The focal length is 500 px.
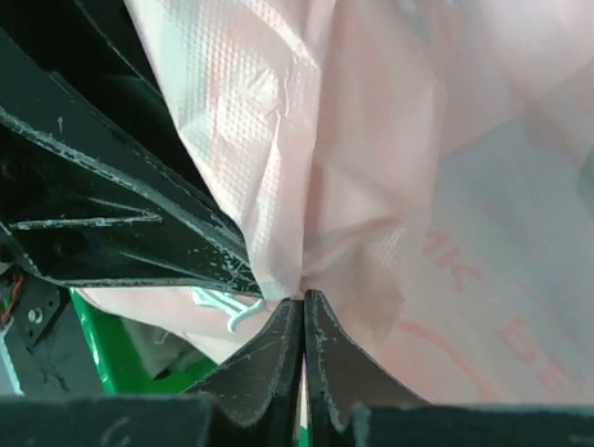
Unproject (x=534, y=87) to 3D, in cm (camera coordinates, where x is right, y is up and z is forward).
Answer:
(11.8, 6.7, 24.5)

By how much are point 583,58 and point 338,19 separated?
6.91 inches

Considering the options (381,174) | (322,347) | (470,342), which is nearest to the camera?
(322,347)

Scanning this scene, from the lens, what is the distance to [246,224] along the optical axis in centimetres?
12.6

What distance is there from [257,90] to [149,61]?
0.091ft

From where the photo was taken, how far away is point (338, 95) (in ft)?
0.424

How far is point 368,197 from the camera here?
0.140 metres

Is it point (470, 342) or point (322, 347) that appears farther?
point (470, 342)

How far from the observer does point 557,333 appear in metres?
0.225

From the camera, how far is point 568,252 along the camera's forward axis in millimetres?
229

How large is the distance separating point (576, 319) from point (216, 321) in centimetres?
16.6

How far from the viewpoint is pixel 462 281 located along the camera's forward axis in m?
0.241

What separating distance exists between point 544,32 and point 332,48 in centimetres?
17.4

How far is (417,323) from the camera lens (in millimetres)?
237

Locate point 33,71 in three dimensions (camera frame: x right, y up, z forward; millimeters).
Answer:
(-61, 35, 119)

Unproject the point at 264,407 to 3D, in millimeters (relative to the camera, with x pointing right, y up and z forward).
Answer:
(-4, -25, 68)

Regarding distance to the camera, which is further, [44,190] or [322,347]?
[44,190]

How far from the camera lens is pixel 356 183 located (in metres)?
0.138

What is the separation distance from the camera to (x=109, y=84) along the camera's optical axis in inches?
5.43

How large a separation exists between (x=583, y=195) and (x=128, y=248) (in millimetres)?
201

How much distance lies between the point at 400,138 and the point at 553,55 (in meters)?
0.148

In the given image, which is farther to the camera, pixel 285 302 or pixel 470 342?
pixel 470 342

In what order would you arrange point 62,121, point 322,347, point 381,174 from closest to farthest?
point 322,347 → point 62,121 → point 381,174
